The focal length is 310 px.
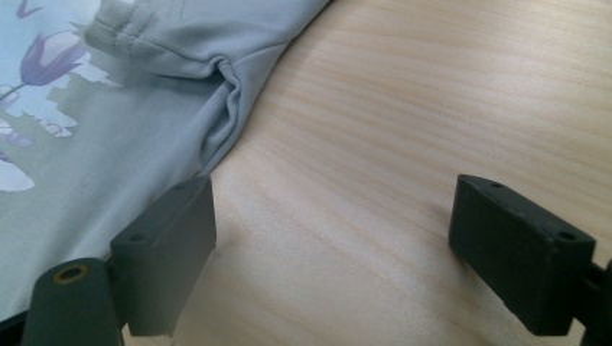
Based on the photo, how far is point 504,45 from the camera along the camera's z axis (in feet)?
0.479

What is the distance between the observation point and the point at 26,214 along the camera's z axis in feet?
0.365

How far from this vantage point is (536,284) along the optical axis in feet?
0.201

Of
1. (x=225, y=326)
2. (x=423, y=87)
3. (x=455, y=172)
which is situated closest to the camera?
(x=225, y=326)

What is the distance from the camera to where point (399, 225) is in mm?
106

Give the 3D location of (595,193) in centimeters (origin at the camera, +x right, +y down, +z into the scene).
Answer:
(10.1, 0.8, 10.8)

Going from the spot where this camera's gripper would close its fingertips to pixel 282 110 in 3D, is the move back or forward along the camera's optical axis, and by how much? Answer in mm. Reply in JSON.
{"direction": "forward", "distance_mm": 20}

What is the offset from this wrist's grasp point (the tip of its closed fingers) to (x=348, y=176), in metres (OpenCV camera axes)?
(0.007, -0.005, 0.003)

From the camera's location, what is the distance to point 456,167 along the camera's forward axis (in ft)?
0.378

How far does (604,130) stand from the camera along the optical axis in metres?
0.121

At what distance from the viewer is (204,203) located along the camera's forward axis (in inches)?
3.29

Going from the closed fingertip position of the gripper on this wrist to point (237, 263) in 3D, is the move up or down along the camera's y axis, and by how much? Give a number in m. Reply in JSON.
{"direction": "down", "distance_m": 0.023}

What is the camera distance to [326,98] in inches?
5.30

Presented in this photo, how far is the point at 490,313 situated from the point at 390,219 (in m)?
0.039

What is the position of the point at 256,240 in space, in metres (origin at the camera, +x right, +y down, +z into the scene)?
(-0.016, 0.023, 0.105)

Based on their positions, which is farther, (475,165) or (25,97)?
(25,97)

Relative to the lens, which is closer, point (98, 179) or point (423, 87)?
point (98, 179)

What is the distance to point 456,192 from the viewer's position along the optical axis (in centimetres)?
8.5

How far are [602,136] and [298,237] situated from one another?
0.122m

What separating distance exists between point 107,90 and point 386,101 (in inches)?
4.78

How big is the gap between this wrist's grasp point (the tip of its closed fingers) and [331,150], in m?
0.018

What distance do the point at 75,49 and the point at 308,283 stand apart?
15.4cm

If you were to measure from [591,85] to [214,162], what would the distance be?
0.522 ft

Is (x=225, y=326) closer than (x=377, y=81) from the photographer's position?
Yes

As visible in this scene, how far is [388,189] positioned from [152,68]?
0.102 meters

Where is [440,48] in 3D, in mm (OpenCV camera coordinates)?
(64, -58, 147)

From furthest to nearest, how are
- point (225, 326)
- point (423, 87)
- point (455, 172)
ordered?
point (423, 87), point (455, 172), point (225, 326)
